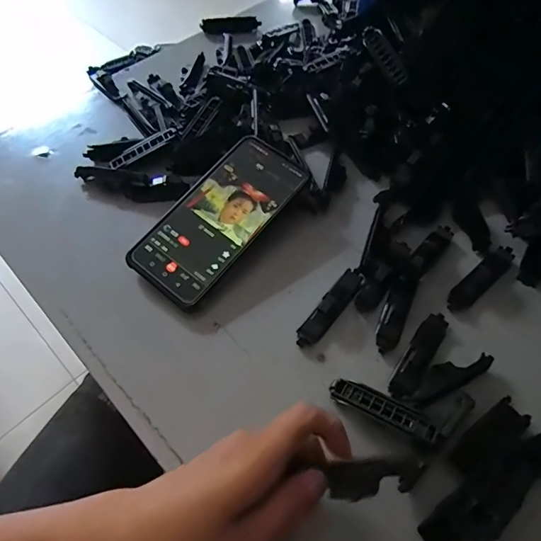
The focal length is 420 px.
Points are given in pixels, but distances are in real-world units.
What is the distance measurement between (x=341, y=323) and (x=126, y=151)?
279mm

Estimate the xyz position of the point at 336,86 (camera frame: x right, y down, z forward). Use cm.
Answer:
(7.0, -19.4, 44.3)

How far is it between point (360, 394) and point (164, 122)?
0.34 meters

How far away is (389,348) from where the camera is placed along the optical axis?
32.8 centimetres

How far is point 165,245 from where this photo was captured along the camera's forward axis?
0.36 m

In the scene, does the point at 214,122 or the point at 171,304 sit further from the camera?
the point at 214,122

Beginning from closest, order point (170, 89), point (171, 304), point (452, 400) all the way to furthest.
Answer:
point (452, 400) → point (171, 304) → point (170, 89)

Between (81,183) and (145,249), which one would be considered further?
(81,183)

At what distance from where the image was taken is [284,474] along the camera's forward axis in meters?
0.23

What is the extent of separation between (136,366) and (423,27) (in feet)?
1.41

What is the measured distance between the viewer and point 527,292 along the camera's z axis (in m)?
0.35

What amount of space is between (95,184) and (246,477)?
13.01 inches

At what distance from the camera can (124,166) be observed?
42.6cm

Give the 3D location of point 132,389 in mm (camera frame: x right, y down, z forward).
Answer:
(-103, 89, 313)

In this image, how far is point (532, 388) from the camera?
0.30 m

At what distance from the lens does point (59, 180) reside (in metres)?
0.44

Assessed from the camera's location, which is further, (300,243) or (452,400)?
(300,243)

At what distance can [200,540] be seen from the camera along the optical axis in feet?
0.67

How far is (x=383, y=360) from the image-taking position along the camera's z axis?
1.063 feet

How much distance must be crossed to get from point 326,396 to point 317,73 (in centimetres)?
35.0

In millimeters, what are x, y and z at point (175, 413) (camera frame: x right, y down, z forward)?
(-69, 103, 303)

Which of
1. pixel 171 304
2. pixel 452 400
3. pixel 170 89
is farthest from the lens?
pixel 170 89
